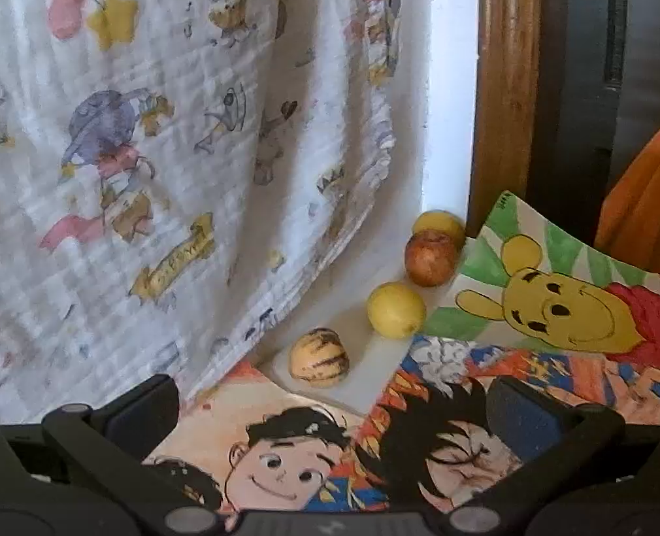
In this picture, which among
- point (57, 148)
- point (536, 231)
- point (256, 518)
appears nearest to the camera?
point (256, 518)

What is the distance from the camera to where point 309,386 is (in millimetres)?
431

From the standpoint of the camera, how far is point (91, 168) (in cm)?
22.6

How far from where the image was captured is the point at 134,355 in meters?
0.285

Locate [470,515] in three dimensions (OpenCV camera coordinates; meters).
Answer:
(0.020, 0.035, 0.059)

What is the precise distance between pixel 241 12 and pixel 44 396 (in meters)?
0.258

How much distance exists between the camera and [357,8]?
0.381 metres

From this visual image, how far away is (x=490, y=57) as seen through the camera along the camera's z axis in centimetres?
52.6

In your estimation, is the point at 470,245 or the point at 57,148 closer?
the point at 57,148

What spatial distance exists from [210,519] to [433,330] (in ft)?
1.495

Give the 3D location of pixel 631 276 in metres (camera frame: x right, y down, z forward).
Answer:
(0.397, 0.013, 0.550)

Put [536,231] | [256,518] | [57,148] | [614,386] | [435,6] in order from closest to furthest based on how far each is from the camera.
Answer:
[256,518] < [57,148] < [614,386] < [435,6] < [536,231]

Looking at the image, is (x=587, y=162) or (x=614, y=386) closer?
(x=614, y=386)

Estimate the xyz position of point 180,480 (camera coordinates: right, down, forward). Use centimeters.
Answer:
(-11.4, 16.2, 33.1)

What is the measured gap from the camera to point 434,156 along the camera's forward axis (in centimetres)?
64.0

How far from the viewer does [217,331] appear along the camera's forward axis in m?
0.355

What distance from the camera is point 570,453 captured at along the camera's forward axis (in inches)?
3.07

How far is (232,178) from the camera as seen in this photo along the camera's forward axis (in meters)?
0.312

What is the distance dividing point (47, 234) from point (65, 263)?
0.067 ft

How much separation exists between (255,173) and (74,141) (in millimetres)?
167

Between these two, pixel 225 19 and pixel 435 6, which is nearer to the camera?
pixel 225 19

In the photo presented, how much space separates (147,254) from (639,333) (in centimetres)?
50.7

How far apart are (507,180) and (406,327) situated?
0.260m
